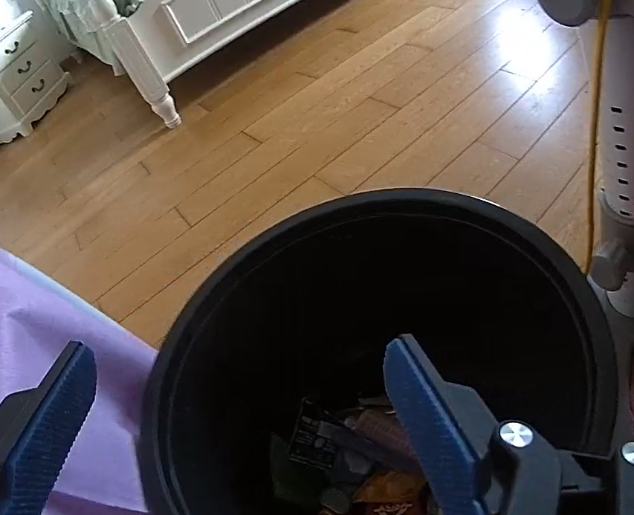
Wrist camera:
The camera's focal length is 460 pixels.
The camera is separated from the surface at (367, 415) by 0.448 m.
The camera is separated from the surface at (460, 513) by 0.071 m.
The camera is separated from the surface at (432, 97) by 1.125 m.
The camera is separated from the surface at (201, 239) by 1.052 m.
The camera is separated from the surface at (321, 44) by 1.538 m.
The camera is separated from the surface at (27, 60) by 2.090 m.
